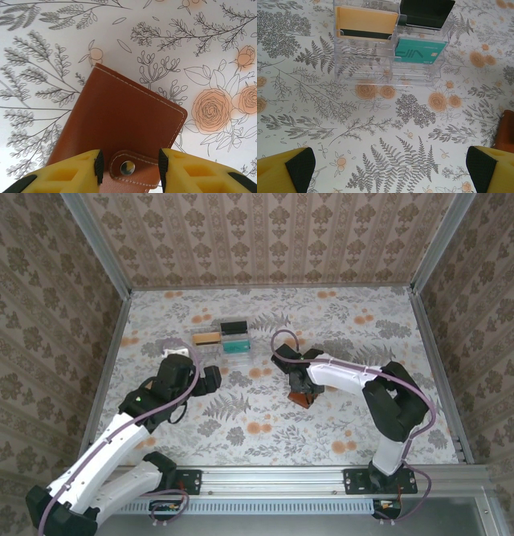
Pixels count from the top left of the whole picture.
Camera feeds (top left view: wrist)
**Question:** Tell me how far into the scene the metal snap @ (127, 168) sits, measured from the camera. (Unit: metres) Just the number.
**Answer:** 0.100

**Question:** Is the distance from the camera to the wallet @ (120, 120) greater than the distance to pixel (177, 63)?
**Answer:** No.

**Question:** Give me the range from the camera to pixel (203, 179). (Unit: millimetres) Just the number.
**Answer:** 59

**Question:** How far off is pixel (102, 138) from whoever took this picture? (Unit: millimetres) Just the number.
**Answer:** 98

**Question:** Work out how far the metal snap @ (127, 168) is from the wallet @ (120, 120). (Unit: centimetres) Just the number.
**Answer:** 3.1

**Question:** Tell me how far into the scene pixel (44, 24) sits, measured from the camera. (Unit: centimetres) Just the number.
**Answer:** 10.7

